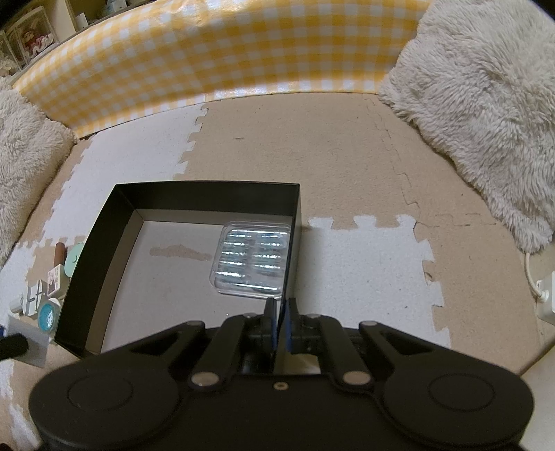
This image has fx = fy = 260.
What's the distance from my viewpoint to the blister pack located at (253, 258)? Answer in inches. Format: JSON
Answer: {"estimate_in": 9.5}
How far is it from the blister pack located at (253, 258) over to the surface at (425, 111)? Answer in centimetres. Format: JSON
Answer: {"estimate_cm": 30.4}
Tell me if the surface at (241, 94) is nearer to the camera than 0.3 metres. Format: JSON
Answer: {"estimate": false}
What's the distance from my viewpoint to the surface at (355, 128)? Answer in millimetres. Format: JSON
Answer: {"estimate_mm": 344}
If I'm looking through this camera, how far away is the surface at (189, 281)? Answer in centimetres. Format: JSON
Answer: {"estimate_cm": 24.0}
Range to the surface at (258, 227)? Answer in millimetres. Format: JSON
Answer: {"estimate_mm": 252}
